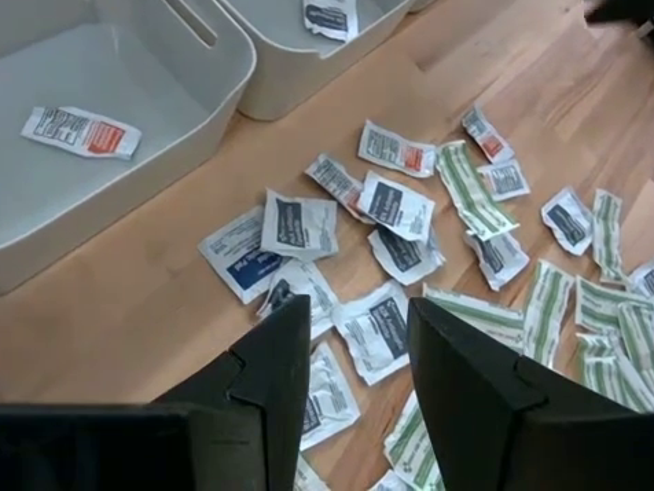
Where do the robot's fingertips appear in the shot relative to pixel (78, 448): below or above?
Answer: above
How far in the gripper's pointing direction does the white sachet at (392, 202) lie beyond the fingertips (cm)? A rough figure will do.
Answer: 22 centimeters
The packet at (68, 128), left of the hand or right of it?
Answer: left
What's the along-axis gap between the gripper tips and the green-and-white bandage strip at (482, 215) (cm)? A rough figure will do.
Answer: 24 centimeters
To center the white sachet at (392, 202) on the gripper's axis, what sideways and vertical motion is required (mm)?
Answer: 39 millimeters to the right / 25 millimeters down
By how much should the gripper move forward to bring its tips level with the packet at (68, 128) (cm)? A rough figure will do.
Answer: 18 centimeters
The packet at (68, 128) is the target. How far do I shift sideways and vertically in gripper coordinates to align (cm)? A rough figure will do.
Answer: 17 centimeters to the left / 3 centimeters up
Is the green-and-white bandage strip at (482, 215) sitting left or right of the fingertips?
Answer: right
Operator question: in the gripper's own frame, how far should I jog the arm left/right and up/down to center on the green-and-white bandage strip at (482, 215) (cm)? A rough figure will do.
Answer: 11 centimeters to the right / 4 centimeters down
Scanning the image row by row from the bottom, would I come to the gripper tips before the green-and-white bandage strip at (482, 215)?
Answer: yes
